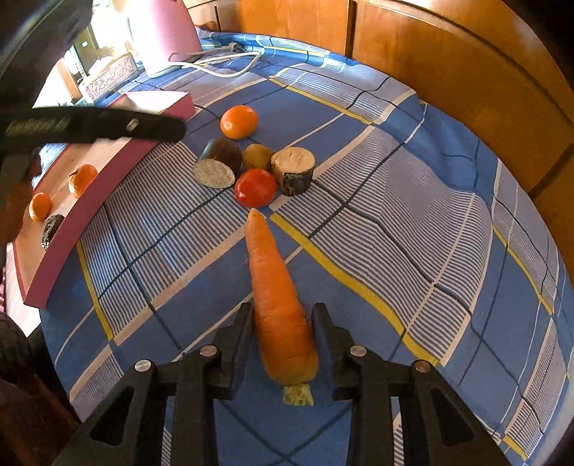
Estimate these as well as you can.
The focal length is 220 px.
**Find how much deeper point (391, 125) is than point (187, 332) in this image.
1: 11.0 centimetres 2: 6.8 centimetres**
2

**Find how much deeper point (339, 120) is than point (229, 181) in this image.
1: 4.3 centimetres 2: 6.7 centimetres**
1

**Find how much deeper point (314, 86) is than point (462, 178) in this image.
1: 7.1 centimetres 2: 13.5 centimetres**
1

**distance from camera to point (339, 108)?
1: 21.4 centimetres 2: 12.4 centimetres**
1

